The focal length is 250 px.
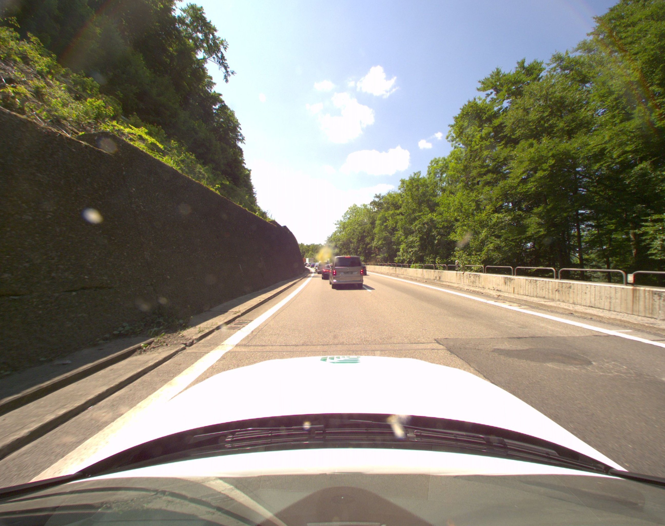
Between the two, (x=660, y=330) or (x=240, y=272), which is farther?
(x=240, y=272)

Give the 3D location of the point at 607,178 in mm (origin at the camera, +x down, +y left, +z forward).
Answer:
(-4013, -13332, 12267)

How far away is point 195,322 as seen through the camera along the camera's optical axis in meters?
6.02

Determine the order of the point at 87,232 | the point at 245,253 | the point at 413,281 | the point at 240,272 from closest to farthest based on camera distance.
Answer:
the point at 87,232 < the point at 240,272 < the point at 245,253 < the point at 413,281

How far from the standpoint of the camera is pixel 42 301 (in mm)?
3513

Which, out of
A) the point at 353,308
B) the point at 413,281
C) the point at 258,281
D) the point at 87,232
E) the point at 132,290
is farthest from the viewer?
the point at 413,281

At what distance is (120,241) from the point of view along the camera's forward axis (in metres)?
5.13

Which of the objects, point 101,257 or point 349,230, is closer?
point 101,257

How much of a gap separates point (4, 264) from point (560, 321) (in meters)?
10.5

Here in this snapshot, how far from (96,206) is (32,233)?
54.9 inches

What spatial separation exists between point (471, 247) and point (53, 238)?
80.2 feet

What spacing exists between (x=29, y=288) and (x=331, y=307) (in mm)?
6595

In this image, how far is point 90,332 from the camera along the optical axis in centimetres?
400

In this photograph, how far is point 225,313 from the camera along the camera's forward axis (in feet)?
23.8

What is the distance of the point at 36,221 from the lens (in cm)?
375

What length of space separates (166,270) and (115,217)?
157 cm

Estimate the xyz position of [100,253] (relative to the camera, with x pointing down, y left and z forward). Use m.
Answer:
(-0.14, 4.31, 4.53)

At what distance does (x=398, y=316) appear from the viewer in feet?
23.0

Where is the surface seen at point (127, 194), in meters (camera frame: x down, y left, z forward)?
(-1.54, 4.87, 5.77)

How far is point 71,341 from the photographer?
3.68 metres

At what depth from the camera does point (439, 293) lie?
38.8 feet

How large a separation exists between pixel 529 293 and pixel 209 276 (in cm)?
1177
